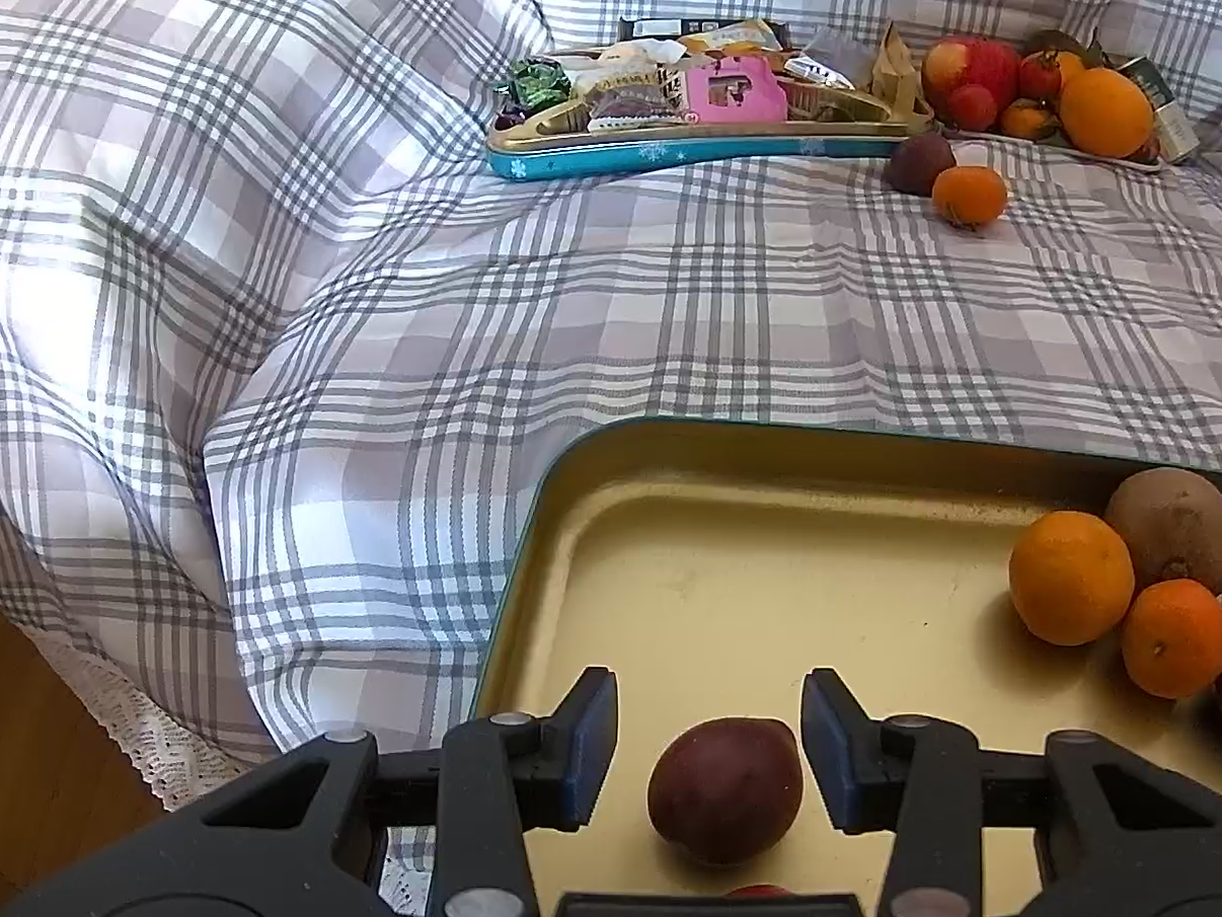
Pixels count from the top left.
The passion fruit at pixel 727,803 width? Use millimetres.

It's about 40 mm across.

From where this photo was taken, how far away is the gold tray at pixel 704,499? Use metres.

Its depth is about 0.272 m.

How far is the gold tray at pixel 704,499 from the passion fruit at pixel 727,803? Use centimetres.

Around 12.4 cm, point to point.

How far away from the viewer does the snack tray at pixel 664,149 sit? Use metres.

Looks like 0.430 m.

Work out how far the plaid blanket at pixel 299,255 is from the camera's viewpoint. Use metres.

That's 0.394 m.

